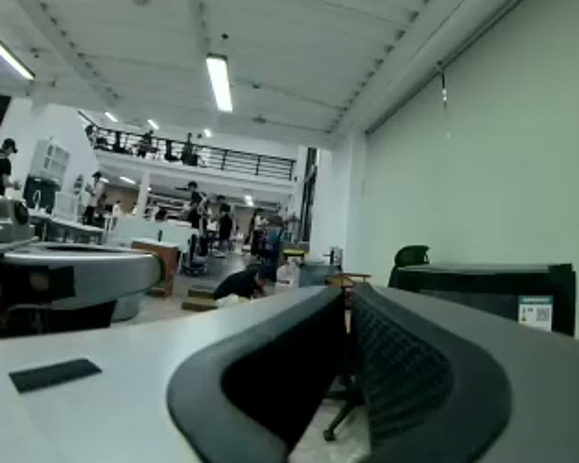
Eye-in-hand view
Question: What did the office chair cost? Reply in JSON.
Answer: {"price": null, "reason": "can't tell from the photo"}

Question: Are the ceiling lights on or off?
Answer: The ceiling lights are on.

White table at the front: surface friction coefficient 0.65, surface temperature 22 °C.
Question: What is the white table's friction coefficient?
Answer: The white table's surface friction coefficient is 0.65.

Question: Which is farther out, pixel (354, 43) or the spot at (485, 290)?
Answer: pixel (354, 43)

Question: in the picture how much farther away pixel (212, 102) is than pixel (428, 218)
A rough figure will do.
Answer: roughly 5 ft

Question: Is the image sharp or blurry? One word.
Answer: Blurry

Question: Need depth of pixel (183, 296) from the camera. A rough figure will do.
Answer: roughly 13 ft

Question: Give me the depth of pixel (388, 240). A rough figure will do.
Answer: roughly 9 ft

